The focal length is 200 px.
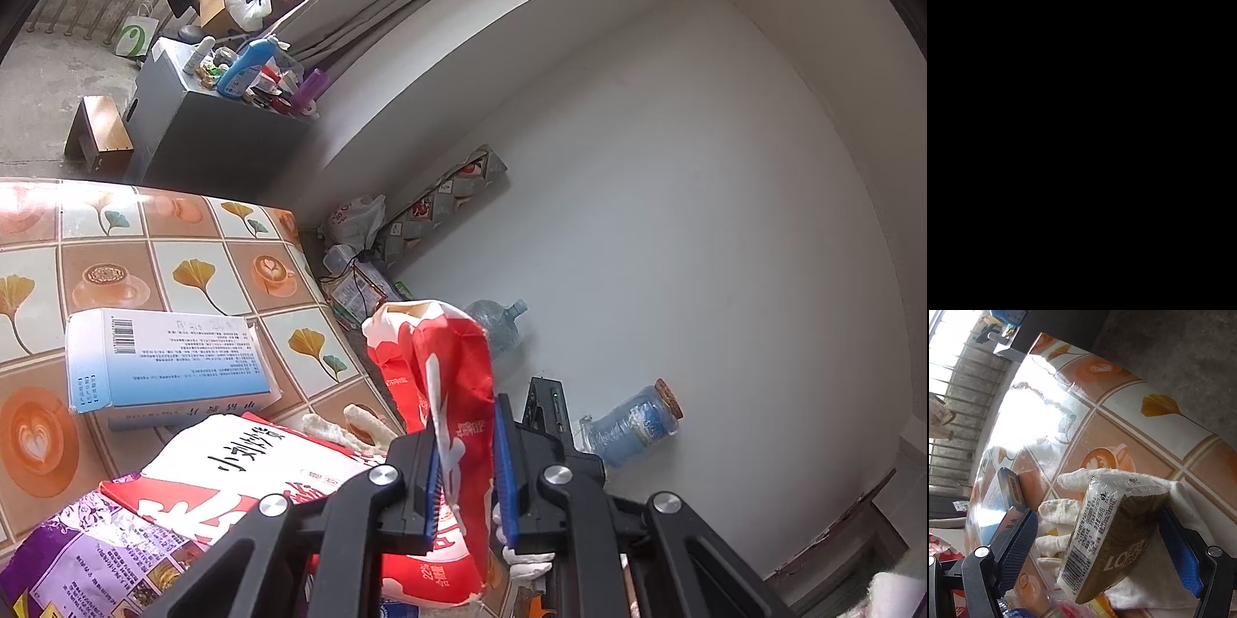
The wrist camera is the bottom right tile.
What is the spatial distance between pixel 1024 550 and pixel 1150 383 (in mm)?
718

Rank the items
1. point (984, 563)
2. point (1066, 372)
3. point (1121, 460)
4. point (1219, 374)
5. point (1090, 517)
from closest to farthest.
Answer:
point (984, 563), point (1090, 517), point (1121, 460), point (1066, 372), point (1219, 374)

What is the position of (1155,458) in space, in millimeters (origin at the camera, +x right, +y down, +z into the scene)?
(50, -4, 131)

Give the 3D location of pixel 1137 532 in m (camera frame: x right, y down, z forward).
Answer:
(0.029, 0.037, 0.099)

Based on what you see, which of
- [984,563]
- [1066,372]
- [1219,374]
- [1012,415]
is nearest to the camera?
[984,563]

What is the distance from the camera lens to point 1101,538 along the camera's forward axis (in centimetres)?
8.6

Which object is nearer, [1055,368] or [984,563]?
[984,563]

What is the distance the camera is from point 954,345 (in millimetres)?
1452

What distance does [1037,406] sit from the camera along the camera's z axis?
0.830 ft

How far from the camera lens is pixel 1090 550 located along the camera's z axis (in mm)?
90

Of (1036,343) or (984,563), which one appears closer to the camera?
(984,563)

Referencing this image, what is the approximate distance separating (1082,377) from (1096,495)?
0.527 feet

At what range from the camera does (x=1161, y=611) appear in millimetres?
105

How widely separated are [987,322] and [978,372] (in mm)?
735

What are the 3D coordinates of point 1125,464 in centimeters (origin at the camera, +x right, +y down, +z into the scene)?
(3.2, 0.0, 14.6)

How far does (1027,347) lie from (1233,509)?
0.923 metres

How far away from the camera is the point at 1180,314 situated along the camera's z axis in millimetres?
576

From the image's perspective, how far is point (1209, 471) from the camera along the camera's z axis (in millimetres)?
106

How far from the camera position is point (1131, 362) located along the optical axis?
0.734 metres

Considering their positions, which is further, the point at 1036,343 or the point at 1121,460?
the point at 1036,343

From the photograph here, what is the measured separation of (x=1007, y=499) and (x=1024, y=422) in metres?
0.115

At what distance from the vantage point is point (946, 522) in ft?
4.299

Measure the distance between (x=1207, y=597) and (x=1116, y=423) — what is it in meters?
0.138
